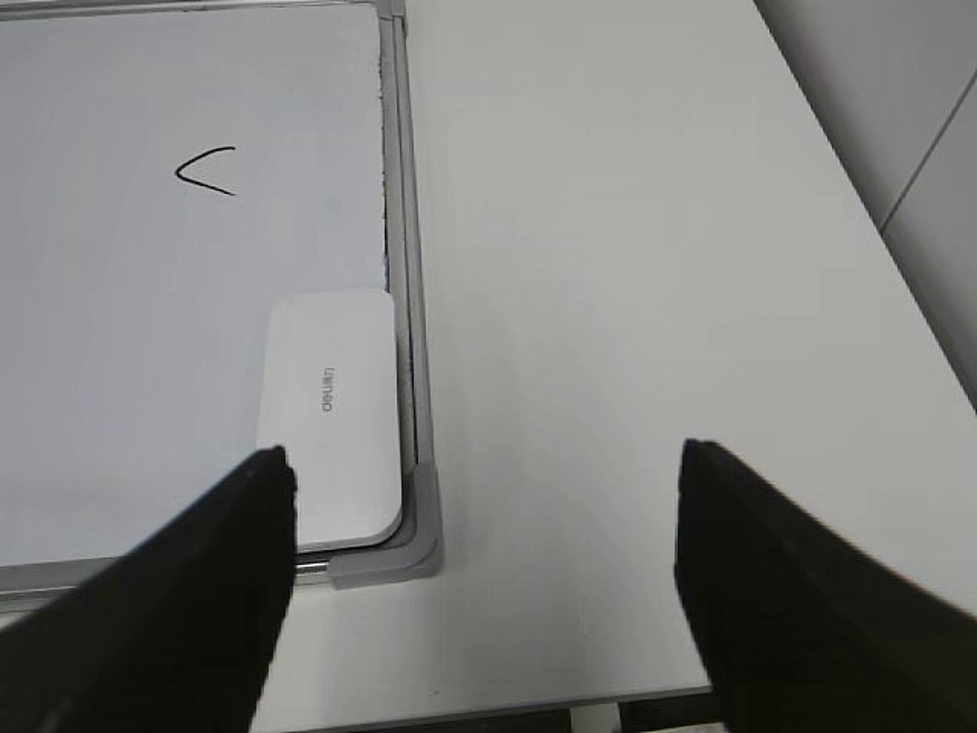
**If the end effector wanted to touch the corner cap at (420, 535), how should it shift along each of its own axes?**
left by 2.5 centimetres, down by 13.2 centimetres, forward by 15.3 centimetres

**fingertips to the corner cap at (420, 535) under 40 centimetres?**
yep

